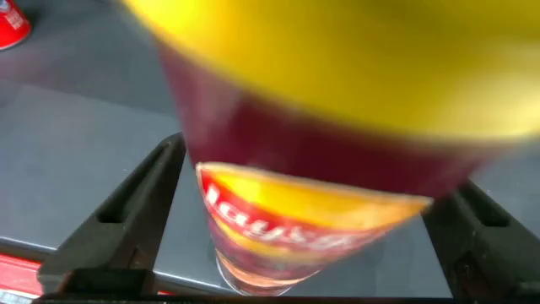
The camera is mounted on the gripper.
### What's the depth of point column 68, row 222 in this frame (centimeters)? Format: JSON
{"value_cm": 20.2}

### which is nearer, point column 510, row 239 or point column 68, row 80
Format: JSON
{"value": "point column 510, row 239"}

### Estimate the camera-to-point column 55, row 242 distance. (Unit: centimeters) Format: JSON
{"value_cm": 19.3}

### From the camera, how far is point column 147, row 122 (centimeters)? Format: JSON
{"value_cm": 26.3}

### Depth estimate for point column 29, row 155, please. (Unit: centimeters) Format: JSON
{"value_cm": 22.9}

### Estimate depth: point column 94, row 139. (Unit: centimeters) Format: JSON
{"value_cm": 24.5}

